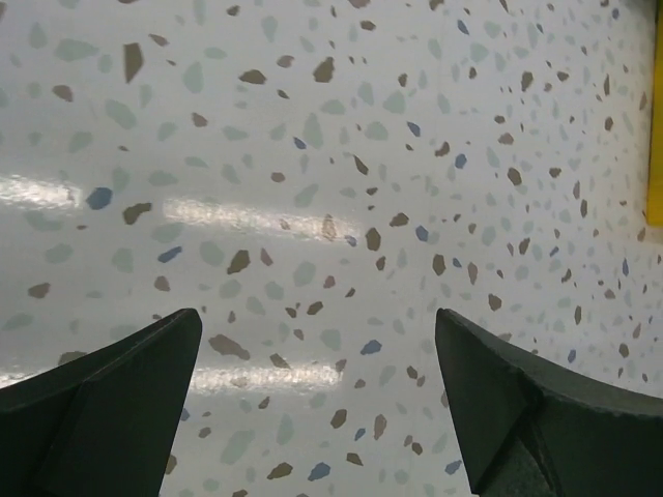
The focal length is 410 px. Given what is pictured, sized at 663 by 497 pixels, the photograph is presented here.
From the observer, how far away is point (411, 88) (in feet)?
1.148

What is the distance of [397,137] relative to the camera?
343 millimetres

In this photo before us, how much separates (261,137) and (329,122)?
5.7 cm

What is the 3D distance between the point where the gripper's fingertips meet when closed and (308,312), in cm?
16.2

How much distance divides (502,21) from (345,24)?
0.597ft

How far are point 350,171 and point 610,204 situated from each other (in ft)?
1.130

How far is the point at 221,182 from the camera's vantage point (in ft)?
0.920

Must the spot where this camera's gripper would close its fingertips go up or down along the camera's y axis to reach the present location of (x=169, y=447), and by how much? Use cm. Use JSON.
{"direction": "down", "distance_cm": 3.5}

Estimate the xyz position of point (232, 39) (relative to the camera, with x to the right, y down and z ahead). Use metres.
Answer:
(-0.075, -0.150, 0.284)

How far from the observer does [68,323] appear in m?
0.241

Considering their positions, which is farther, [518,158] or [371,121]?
[518,158]

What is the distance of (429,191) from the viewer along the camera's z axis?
1.172ft

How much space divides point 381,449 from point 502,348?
0.884ft

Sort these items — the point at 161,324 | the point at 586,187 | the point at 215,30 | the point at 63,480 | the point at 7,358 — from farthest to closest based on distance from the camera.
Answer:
the point at 586,187 → the point at 215,30 → the point at 7,358 → the point at 161,324 → the point at 63,480

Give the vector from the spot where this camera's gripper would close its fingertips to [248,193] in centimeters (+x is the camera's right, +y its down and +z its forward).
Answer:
(-5.6, -6.6, 14.0)

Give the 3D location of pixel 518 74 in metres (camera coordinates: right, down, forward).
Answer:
(0.183, -0.181, 0.407)

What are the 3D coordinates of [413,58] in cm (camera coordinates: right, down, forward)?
(6.6, -16.9, 35.1)

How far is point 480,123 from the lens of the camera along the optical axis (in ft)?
1.259

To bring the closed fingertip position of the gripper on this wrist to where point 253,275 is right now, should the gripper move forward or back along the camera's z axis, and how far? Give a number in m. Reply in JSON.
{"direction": "forward", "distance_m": 0.142}

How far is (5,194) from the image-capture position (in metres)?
0.229

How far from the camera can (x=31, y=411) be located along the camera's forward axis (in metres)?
0.066

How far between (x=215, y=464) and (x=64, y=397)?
238mm

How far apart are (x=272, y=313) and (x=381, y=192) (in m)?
0.133

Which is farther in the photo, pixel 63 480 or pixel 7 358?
pixel 7 358

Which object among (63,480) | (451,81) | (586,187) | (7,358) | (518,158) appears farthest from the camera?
(586,187)

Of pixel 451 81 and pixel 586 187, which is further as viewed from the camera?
pixel 586 187

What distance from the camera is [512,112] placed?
40.2 centimetres
